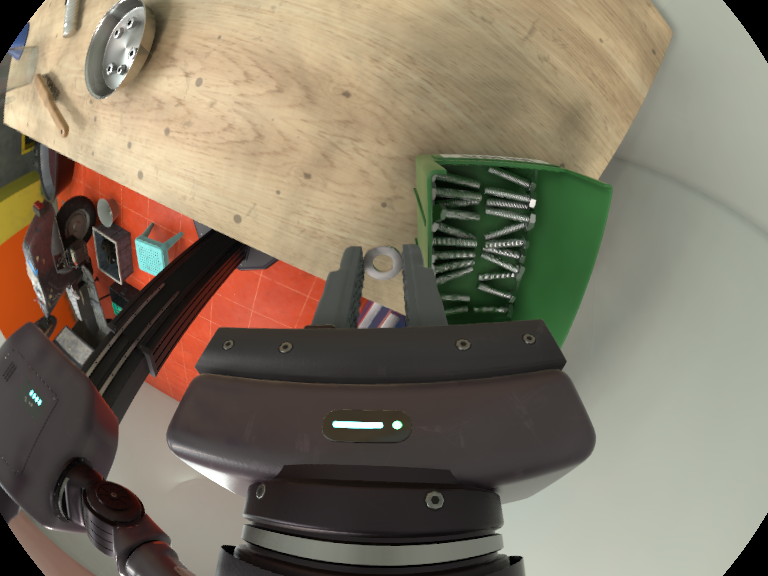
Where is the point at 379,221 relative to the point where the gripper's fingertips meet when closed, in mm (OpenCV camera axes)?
(-4, -58, 135)

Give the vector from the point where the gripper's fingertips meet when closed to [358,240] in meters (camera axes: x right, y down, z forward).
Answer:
(-0.029, -0.038, 0.149)

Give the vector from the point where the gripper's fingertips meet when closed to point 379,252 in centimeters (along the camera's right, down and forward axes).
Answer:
(-0.2, -0.3, -0.6)

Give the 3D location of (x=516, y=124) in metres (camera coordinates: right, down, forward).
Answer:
(0.142, -0.175, 0.226)

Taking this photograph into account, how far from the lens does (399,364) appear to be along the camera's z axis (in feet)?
0.22

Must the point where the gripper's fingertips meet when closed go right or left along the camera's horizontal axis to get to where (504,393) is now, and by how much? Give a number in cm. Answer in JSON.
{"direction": "right", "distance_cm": 2.9}

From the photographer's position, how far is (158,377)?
2227 mm

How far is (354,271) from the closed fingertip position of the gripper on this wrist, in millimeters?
35

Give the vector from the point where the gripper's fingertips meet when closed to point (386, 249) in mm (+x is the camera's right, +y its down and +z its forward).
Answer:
(2, -5, -7)

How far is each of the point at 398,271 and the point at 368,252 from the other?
0.073 feet

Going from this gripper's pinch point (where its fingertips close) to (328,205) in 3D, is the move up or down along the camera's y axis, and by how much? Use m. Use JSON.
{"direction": "up", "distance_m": 0.075}

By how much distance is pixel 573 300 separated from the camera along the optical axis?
0.694 feet

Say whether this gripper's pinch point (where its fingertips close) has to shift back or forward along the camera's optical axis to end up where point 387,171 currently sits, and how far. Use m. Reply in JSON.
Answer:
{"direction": "forward", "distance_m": 0.102}

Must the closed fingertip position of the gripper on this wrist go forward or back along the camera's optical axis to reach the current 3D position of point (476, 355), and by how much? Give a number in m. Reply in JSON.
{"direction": "back", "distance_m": 0.096}

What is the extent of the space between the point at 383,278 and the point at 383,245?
2.2 cm

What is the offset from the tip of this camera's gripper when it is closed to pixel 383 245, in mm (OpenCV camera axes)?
(0, -7, -8)

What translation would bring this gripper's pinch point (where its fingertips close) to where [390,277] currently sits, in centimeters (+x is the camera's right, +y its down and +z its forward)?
(0.5, 1.1, 0.4)

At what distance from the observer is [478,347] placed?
0.07 meters

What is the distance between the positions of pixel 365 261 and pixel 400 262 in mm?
21

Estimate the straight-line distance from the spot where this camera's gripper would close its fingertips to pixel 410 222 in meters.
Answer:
0.15
